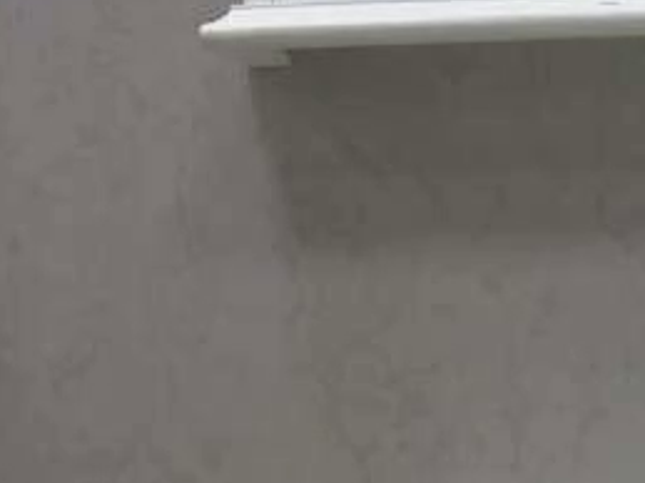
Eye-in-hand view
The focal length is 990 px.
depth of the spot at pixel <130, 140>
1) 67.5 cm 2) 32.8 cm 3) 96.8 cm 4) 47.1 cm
1)
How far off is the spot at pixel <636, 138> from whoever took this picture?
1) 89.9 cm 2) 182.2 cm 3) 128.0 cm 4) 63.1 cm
4)
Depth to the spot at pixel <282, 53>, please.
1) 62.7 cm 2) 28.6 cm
1)
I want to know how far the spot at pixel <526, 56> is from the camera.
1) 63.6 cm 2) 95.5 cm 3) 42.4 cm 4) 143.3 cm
1)
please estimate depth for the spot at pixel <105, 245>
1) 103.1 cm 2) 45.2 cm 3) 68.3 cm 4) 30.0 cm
3)
